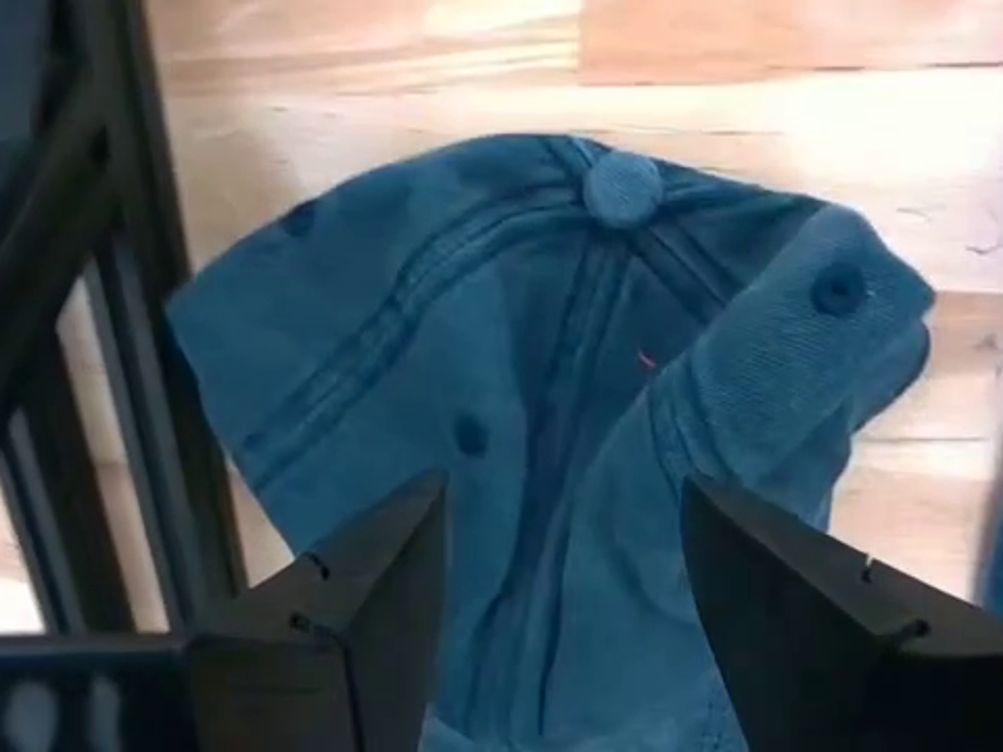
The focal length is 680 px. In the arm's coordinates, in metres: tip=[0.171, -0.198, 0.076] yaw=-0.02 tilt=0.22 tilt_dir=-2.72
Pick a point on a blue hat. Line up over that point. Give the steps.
Blue hat: at (573, 322)
Going straight down, the gripper lands at: (598, 346)
Gap right in the image ≈ -0.006 m
Gap up in the image ≈ 0.006 m
Image right, in the arm's axes = (cos(yaw), sin(yaw)) = (cos(-0.02), sin(-0.02)) = (1.000, -0.020)
Image up, in the arm's axes = (-sin(yaw), cos(yaw)) = (0.020, 1.000)
Move = gap right × image right + gap up × image up = -0.006 × (1.000, -0.020) + 0.006 × (0.020, 1.000) = (-0.006, 0.006) m
Target = tip + move = (0.171, -0.198) + (-0.006, 0.006) = (0.165, -0.192) m
Length of the move = √((-0.006)² + 0.006²) = 0.008 m
Lined up before the move (within 0.02 m)? 0.008 < 0.02, so yes
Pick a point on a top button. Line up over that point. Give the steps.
Top button: at (625, 186)
Going straight down, the gripper lands at: (598, 346)
Gap right in the image ≈ 0.004 m
Gap up in the image ≈ 0.038 m
Image right, in the arm's axes = (cos(yaw), sin(yaw)) = (cos(-0.02), sin(-0.02)) = (1.000, -0.020)
Image up, in the arm's axes = (-sin(yaw), cos(yaw)) = (0.020, 1.000)
Move = gap right × image right + gap up × image up = 0.004 × (1.000, -0.020) + 0.038 × (0.020, 1.000) = (0.005, 0.038) m
Target = tip + move = (0.171, -0.198) + (0.005, 0.038) = (0.176, -0.160) m
Length of the move = √(0.005² + 0.038²) = 0.038 m
Lined up before the move (within 0.02 m)? 0.038 ≥ 0.02, so no
